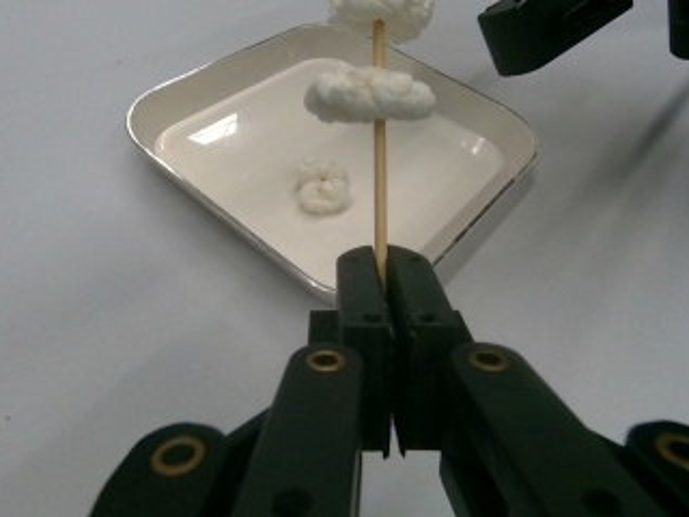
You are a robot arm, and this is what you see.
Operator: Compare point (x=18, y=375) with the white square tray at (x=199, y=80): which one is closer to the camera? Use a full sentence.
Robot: Weighing point (x=18, y=375) against the white square tray at (x=199, y=80) for camera distance, the nearer is point (x=18, y=375).
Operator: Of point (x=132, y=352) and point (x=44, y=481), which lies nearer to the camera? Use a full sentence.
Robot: Of point (x=132, y=352) and point (x=44, y=481), the camera is closer to point (x=44, y=481).
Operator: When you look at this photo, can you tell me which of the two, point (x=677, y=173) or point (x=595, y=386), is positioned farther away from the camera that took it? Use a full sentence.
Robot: Of point (x=677, y=173) and point (x=595, y=386), the more distant from the viewpoint is point (x=677, y=173).
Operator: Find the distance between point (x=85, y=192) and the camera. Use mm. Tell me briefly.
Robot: The estimated depth of point (x=85, y=192) from the camera is 193mm.
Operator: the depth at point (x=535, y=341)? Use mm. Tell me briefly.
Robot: The camera is separated from point (x=535, y=341) by 178mm.
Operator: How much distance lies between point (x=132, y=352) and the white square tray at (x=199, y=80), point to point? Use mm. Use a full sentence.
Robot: From point (x=132, y=352) to the white square tray at (x=199, y=80) it is 138mm.
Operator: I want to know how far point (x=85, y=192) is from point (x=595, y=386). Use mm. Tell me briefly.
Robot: The estimated distance from point (x=595, y=386) to point (x=85, y=192) is 213mm.
